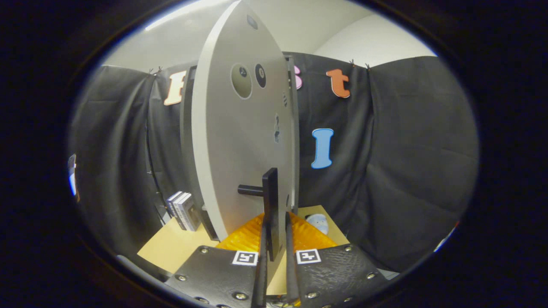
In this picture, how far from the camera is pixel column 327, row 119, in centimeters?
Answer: 86.1
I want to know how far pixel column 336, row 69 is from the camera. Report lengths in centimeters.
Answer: 75.5
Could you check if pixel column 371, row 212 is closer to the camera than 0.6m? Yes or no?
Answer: No
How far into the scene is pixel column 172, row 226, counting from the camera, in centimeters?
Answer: 66.8
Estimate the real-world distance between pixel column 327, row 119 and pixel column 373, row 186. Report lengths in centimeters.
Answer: 66.7
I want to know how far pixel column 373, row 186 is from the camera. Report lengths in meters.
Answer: 0.840
